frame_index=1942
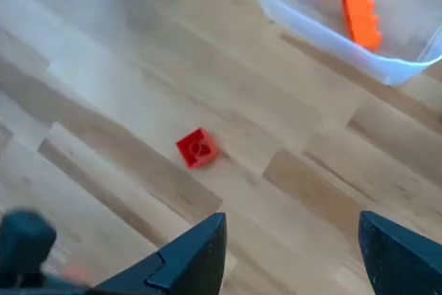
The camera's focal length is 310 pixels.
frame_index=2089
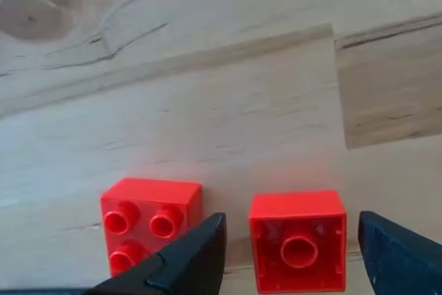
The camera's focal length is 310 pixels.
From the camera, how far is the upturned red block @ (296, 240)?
10.5 centimeters.
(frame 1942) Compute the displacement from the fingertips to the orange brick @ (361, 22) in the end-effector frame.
Right by 7.6 centimeters, then up by 8.6 centimeters, then forward by 21.9 centimeters.
